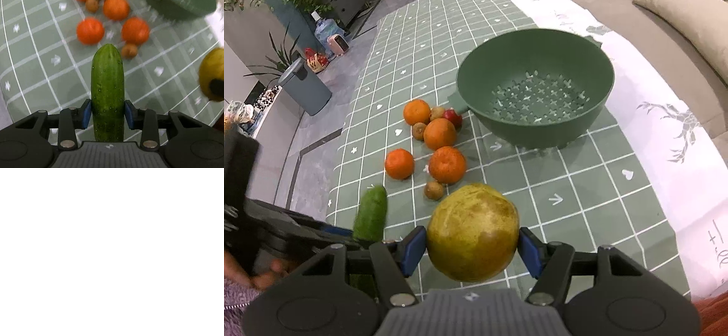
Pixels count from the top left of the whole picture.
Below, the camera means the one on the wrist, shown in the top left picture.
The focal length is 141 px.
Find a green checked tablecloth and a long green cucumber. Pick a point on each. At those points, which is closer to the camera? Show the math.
Green checked tablecloth: pixel (36, 49), depth ~ 21.3 cm
Long green cucumber: pixel (108, 90), depth ~ 12.5 cm
Comparison: 12.5 < 21.3
Closer: long green cucumber
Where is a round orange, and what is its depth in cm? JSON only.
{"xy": [116, 6], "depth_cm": 21.2}
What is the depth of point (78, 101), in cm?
20.7
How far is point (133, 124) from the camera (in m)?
0.097
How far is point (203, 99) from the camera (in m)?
0.244
